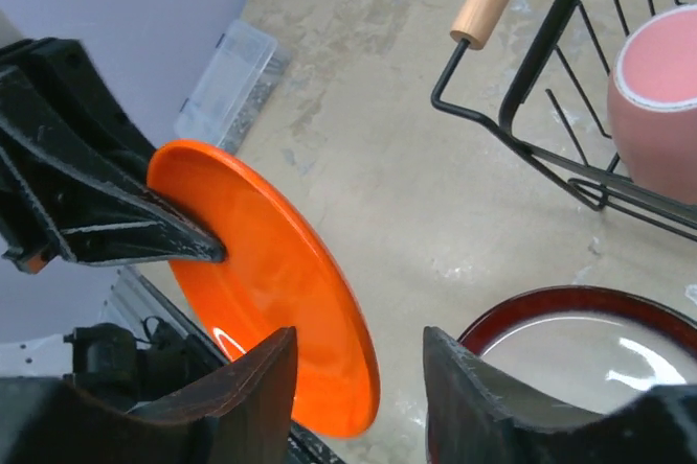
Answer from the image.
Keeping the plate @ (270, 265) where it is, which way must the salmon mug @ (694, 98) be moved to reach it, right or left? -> Left
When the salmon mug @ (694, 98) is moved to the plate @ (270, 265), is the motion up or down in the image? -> Down
